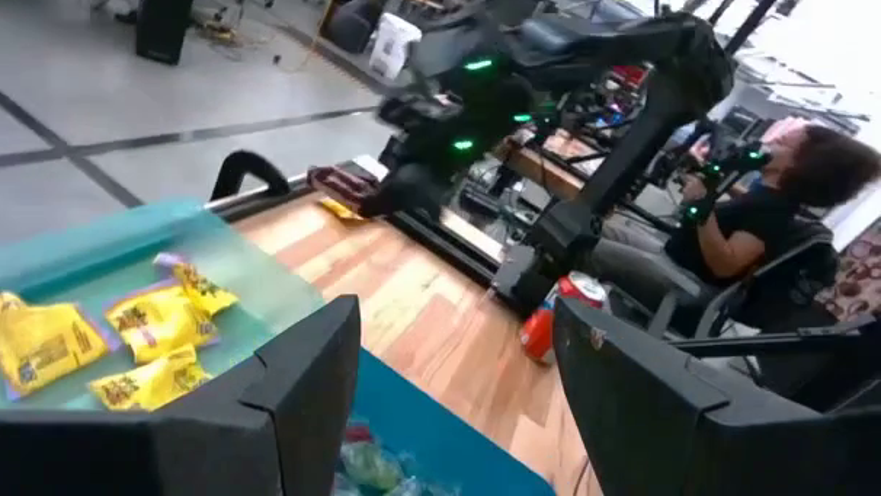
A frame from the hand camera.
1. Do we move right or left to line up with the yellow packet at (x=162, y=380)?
Left
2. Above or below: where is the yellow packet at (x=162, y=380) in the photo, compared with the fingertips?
Below
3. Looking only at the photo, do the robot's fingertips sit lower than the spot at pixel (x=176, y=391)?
No
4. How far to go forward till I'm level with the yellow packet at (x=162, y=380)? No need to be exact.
0.20 metres
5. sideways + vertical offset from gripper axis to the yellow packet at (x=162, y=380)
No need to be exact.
Left: 0.20 metres, down: 0.16 metres
